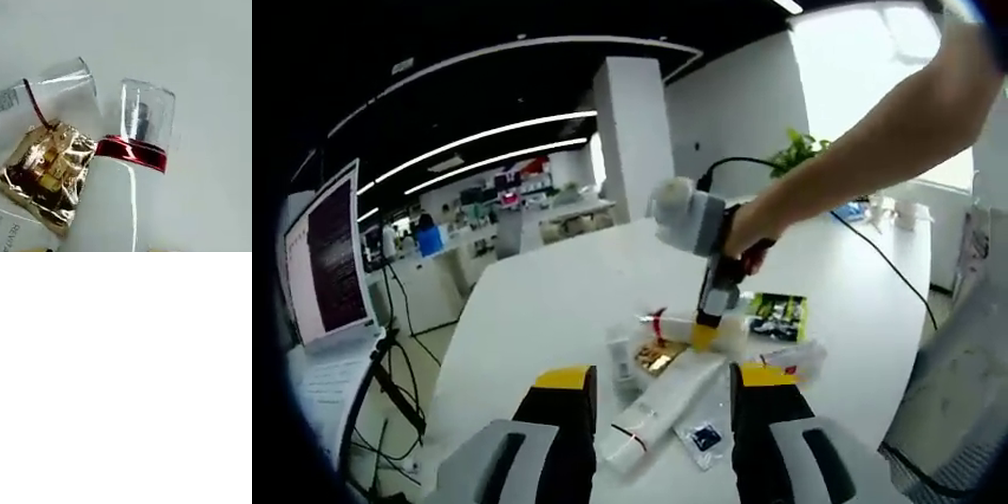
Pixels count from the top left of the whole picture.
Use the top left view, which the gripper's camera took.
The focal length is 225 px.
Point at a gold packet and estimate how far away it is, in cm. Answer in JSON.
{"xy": [42, 171], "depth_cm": 14.0}
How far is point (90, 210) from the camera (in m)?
0.10
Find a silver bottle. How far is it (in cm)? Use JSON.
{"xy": [1, 114], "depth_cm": 13.1}
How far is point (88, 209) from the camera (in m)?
0.10
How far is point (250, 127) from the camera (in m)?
0.15
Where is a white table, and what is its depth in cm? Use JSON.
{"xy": [241, 55], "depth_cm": 17.0}
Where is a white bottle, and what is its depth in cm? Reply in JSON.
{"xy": [105, 210], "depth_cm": 9.6}
